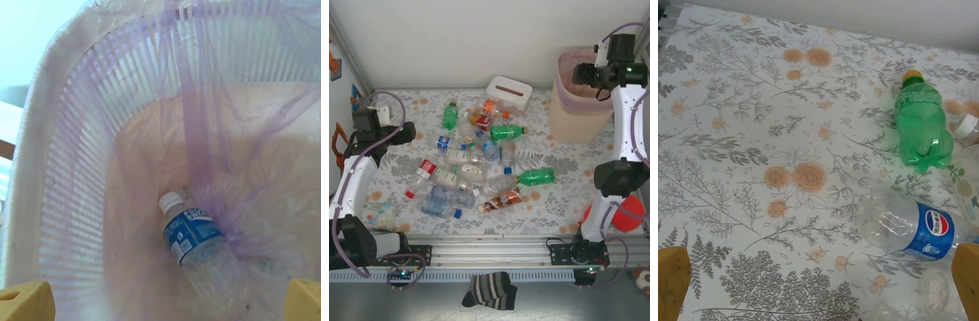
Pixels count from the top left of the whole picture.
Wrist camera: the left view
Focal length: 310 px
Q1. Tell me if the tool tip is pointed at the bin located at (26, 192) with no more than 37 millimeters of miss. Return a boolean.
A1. False

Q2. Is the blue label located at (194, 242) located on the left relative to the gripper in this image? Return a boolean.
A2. False

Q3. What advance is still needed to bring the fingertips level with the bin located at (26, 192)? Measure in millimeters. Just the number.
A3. 73

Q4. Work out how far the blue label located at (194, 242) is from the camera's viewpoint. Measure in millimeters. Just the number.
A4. 363

